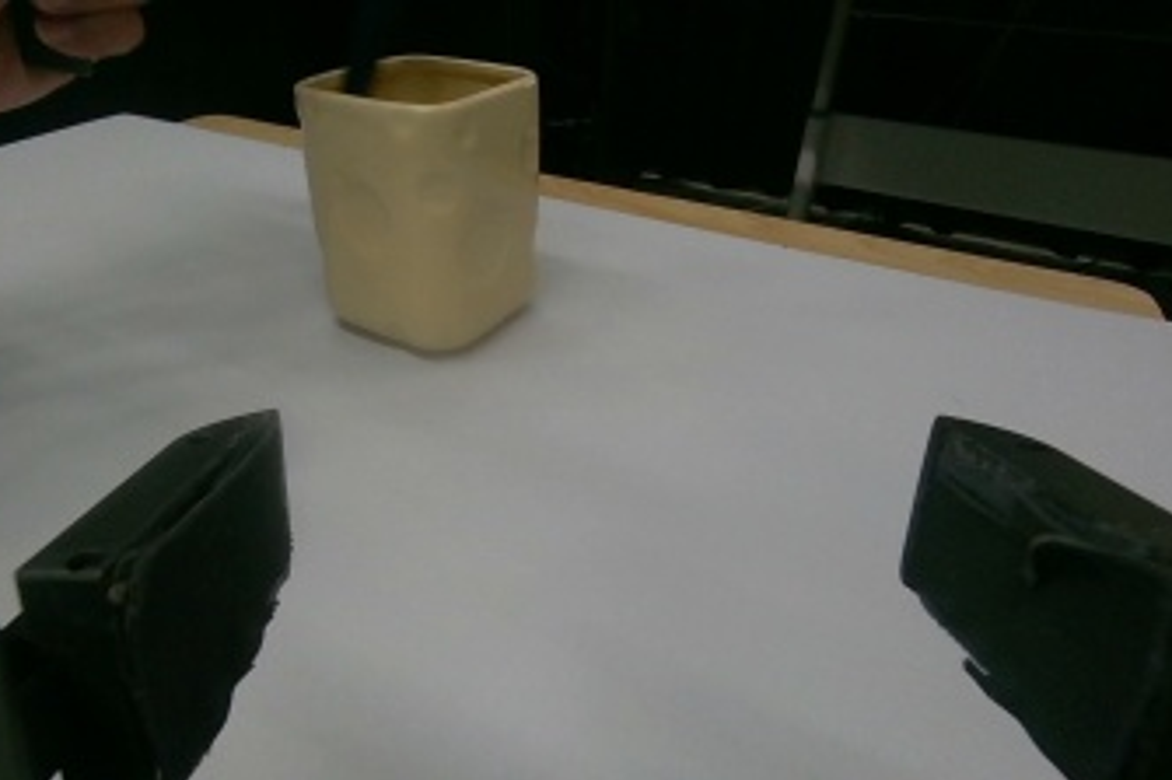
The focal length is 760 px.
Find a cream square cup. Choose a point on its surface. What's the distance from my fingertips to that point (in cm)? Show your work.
Where the fingertips would meet: at (580, 463), depth ≈ 11.2 cm
Cream square cup: at (421, 148), depth ≈ 28.7 cm
Ahead = object depth - fingertip depth = 28.7 - 11.2 = 17.5 cm
Right of the fingertips ≈ -4.6 cm
Down from the fingertips ≈ -10.9 cm
Straight-line distance = √(ahead² + right² + down²) = √(17.5² + (-4.6)² + (-10.9)²) = 21.1 cm
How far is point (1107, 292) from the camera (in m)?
0.45
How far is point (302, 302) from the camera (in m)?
0.39
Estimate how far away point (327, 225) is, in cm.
33.0
